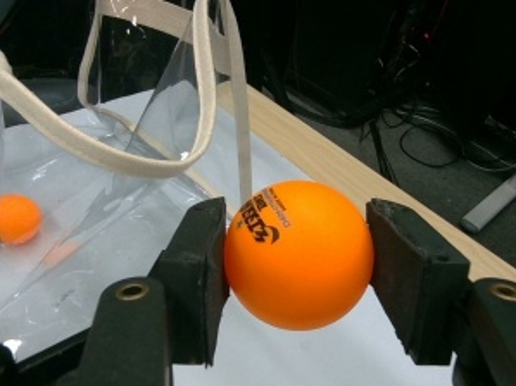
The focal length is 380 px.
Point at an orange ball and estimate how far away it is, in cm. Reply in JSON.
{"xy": [16, 212], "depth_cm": 29.2}
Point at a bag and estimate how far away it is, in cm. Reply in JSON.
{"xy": [99, 161], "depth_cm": 14.4}
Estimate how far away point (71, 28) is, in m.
0.335
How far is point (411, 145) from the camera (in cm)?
161.3
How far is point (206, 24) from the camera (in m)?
0.197
